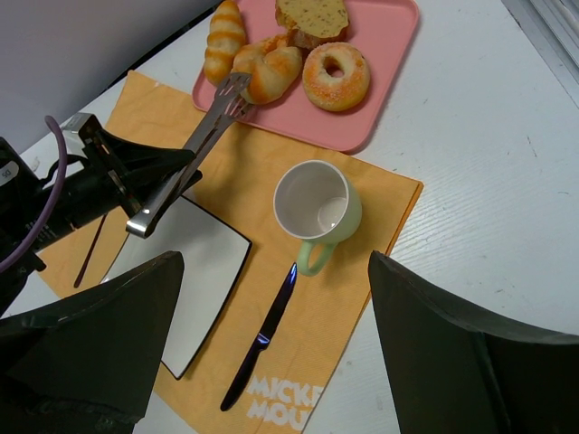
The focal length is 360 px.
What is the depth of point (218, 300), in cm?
48.2
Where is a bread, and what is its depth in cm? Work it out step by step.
Position in the image: (226, 38)
Endpoints: (207, 39), (241, 46)
Span in the image = sqrt((241 - 207)^2 + (46 - 39)^2) = 35 px
Physical span ≈ 5.5 cm
Depth = focal length * physical span / span in the image = 360 * 5.5 / 35 = 56.6 cm
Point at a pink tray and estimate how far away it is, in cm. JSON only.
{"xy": [383, 24], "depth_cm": 46.6}
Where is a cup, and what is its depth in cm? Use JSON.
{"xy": [317, 202], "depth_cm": 43.4}
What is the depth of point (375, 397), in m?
0.392
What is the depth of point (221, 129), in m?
0.470
